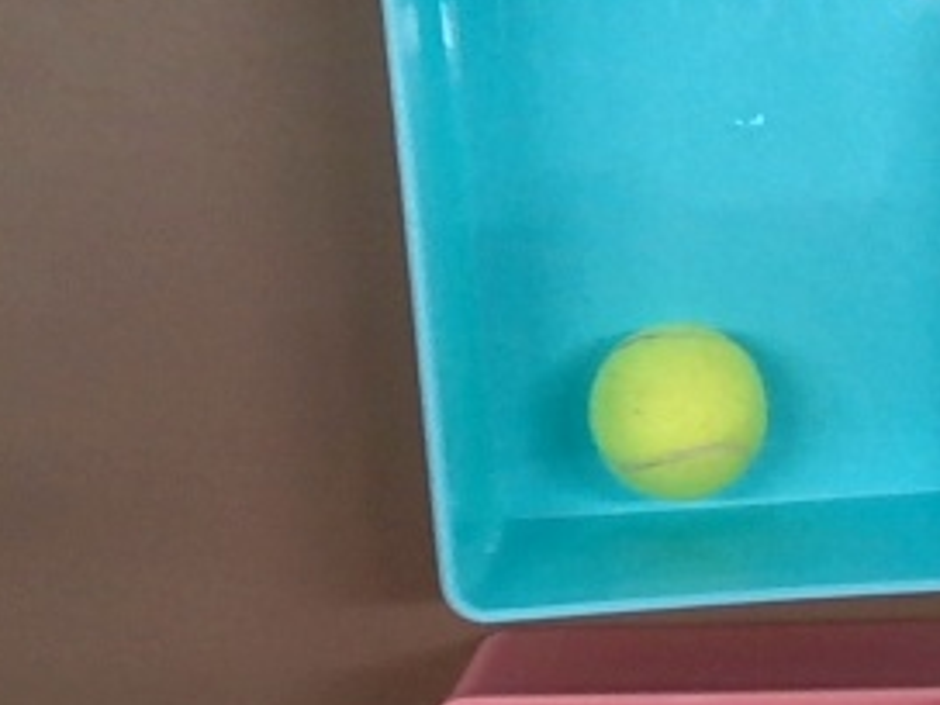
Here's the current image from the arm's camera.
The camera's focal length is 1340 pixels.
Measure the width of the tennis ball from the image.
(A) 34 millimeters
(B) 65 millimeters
B
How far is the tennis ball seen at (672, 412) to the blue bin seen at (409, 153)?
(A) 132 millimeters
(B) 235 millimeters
A
